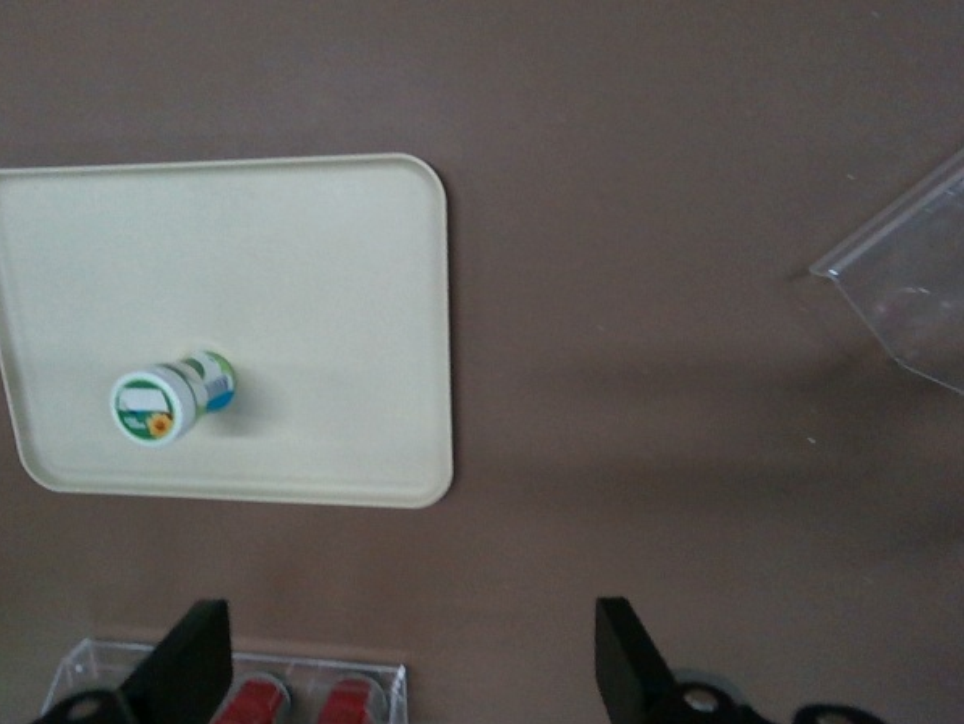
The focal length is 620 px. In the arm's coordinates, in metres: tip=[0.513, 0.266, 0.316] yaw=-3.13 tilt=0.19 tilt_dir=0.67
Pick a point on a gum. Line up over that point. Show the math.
Gum: at (175, 396)
Spot straight below the gripper: (506, 355)
Offset right in the picture: about -0.218 m
Offset up in the picture: about -0.012 m
Picture right, in the arm's axes = (cos(yaw), sin(yaw)) = (cos(-3.13), sin(-3.13)) = (-1.000, -0.012)
Picture up, in the arm's axes = (-sin(yaw), cos(yaw)) = (0.012, -1.000)
Move = offset right * picture right + offset up * picture up = -0.218 * (-1.000, -0.012) + (-0.012) * (0.012, -1.000) = (0.218, 0.015) m
New position = tip + move = (0.513, 0.266) + (0.218, 0.015) = (0.731, 0.281) m
Length of the move = sqrt(0.218^2 + 0.015^2) = 0.219 m
Lined up before moving (within 0.02 m)? 0.219 >= 0.02, so no
